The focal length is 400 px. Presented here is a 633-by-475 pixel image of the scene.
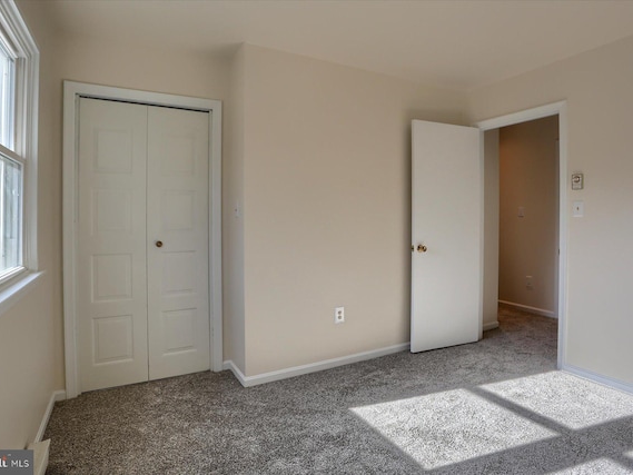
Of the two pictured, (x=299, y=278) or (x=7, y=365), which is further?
(x=299, y=278)

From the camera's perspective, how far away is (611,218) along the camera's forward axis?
2.77m

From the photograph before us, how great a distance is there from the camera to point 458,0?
7.38 feet

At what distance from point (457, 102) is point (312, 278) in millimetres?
2288

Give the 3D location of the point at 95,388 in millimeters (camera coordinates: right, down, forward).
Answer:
(-1525, 1042, 2707)

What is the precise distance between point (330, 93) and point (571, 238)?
2.14 m

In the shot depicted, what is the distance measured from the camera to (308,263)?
304cm

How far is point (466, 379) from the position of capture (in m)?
2.89

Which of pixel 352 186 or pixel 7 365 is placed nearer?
pixel 7 365

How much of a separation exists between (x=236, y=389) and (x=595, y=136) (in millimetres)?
3116

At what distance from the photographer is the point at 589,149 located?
2889 millimetres

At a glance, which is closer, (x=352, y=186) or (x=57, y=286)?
(x=57, y=286)

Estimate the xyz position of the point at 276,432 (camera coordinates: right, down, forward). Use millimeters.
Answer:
(-221, 1072, 2176)

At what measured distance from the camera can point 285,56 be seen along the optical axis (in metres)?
2.90

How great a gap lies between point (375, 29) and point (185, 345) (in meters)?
2.62

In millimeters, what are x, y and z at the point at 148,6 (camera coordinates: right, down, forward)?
(-970, -1335, 2272)

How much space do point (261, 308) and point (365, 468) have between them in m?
1.31

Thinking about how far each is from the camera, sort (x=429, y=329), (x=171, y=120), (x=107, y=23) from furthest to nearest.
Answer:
(x=429, y=329) → (x=171, y=120) → (x=107, y=23)

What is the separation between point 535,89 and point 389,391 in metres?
2.66

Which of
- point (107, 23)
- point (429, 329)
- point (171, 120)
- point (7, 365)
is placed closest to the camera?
point (7, 365)

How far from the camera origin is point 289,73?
292cm

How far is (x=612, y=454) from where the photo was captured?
1.97m

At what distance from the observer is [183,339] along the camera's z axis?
299cm
